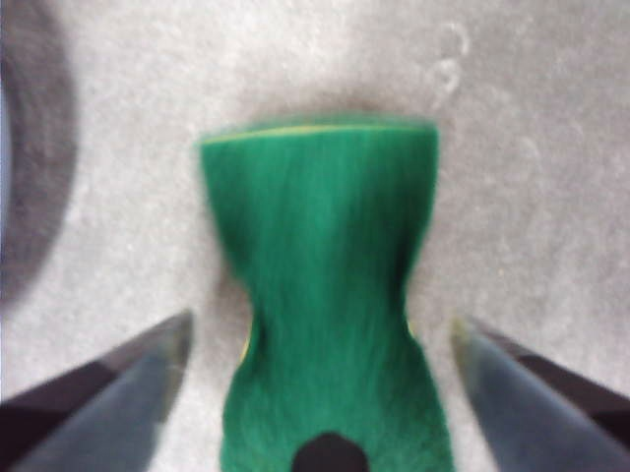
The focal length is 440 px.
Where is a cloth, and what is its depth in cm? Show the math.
Position in the image: (325, 314)
Endpoints: (317, 124), (334, 431)
Size in the image = sqrt((334 - 317)**2 + (431 - 124)**2) = 307 px
Actual size ~ 8.2 cm
Distance = focal length * actual size / size in the image = 440 * 8.2 / 307 = 11.8 cm
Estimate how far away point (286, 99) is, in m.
0.152
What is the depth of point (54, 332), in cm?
15.7
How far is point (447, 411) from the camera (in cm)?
15.4
